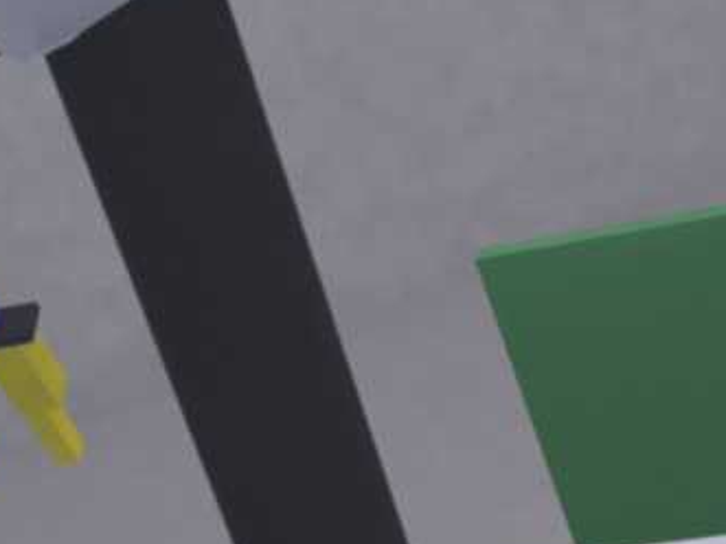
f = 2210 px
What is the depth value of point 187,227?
Approx. 80.2 centimetres.
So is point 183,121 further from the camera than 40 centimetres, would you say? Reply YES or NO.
YES.
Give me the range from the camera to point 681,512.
Approx. 192.5 centimetres.
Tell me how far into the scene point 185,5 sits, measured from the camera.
Approx. 77.1 centimetres.
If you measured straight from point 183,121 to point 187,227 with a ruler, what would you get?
Approx. 4.0 centimetres.
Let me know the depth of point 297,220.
Approx. 83.3 centimetres.
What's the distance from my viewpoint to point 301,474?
Approx. 85.5 centimetres.
